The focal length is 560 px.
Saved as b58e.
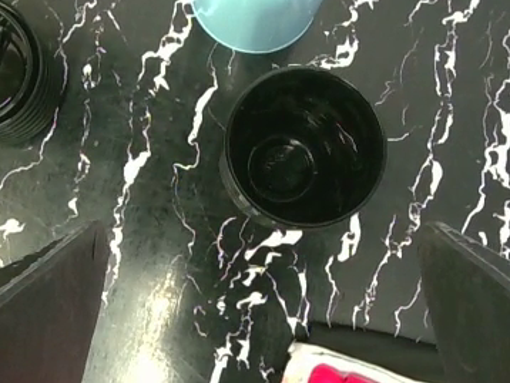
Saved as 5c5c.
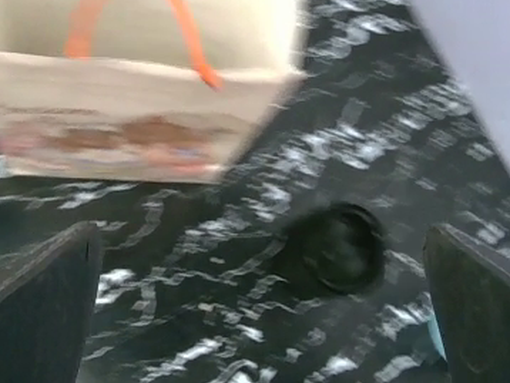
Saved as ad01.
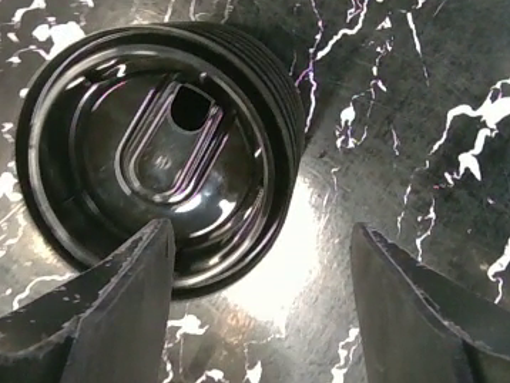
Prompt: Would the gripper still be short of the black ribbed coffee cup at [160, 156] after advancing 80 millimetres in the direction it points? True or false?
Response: False.

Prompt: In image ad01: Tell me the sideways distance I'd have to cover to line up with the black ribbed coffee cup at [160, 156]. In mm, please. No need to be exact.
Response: 35 millimetres left.

